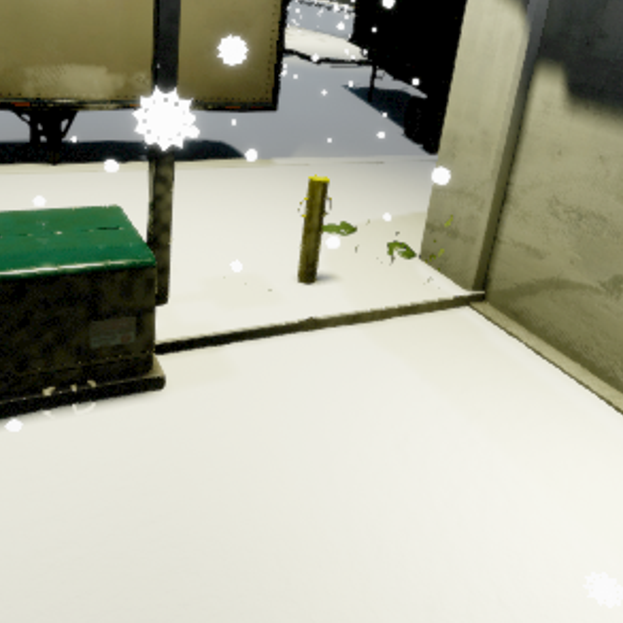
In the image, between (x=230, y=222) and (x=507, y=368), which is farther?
(x=230, y=222)

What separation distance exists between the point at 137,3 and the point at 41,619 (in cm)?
810

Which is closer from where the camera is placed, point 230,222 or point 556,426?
point 556,426

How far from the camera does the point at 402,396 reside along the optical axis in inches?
234

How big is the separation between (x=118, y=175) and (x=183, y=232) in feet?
7.85

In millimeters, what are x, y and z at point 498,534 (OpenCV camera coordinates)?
(1230, 1438, 4662)

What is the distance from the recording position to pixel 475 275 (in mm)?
7609

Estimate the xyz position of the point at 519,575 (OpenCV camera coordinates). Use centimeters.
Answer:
(128, 160, 440)

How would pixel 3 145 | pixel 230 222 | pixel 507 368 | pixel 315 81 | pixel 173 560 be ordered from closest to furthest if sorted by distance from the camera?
pixel 173 560, pixel 507 368, pixel 230 222, pixel 3 145, pixel 315 81

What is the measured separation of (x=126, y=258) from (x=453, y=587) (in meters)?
3.16

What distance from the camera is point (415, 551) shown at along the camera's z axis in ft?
14.6

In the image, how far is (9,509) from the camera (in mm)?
4363

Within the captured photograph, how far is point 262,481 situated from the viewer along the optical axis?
15.9 feet

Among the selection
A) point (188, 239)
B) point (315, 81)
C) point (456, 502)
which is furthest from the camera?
point (315, 81)

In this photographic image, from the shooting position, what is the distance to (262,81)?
1056 centimetres

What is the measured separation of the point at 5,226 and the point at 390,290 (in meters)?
3.95

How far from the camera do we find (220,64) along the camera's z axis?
33.2ft

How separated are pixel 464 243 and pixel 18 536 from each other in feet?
17.4

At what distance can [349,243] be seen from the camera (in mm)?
8579

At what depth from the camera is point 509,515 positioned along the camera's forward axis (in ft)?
15.9

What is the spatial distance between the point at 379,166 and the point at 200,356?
702 centimetres

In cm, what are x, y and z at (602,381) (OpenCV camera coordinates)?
(274, 62, 651)
